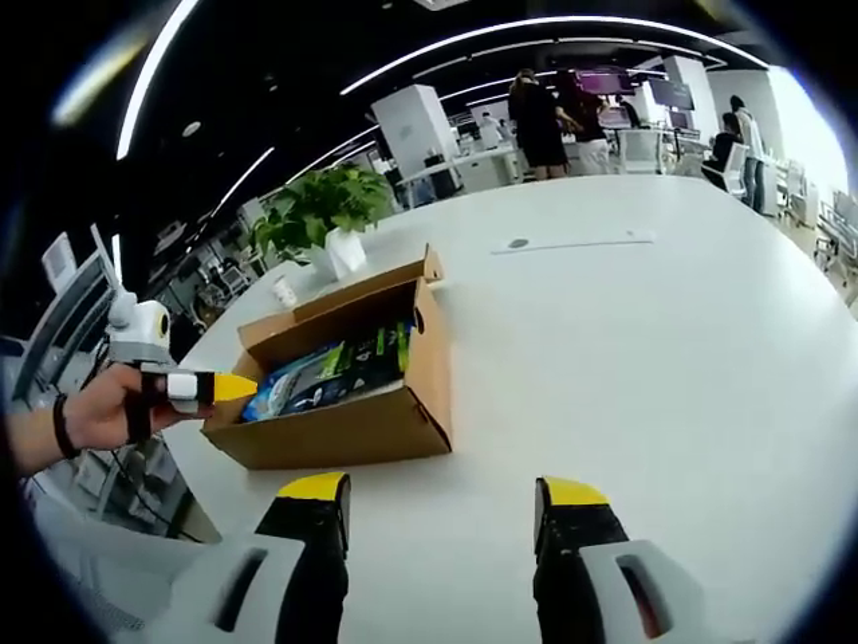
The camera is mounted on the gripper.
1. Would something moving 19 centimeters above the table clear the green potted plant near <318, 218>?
No.
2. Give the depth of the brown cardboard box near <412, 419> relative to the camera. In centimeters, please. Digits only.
19.6
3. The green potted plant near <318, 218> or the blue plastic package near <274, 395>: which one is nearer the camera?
blue plastic package
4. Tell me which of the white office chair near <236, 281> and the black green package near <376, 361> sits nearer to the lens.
black green package
